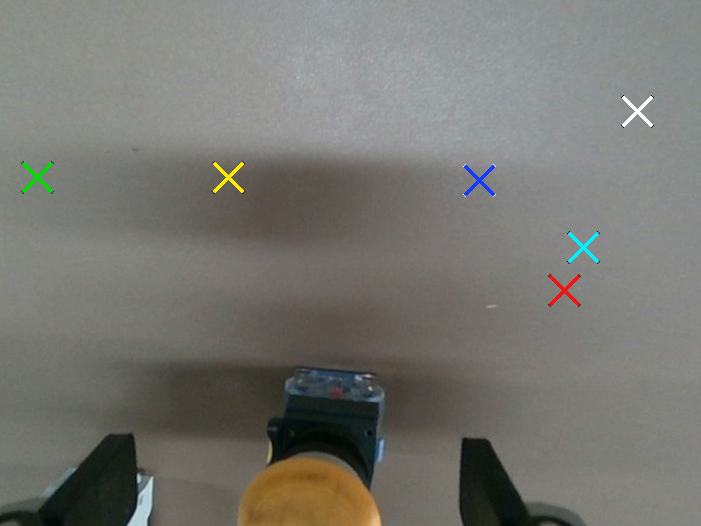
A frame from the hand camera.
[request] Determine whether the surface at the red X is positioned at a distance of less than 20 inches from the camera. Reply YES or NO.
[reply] YES
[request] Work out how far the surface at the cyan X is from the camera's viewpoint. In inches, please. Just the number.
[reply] 8.3
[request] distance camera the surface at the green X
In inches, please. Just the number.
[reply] 8.1
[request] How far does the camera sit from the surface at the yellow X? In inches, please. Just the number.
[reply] 8.1
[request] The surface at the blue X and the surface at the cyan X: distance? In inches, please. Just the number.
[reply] 1.9
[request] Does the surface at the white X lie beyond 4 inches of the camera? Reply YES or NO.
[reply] YES
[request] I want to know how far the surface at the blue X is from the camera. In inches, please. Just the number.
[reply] 8.1
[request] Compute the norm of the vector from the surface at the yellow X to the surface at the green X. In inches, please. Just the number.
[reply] 2.9
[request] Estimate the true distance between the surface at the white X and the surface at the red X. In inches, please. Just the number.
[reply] 2.8
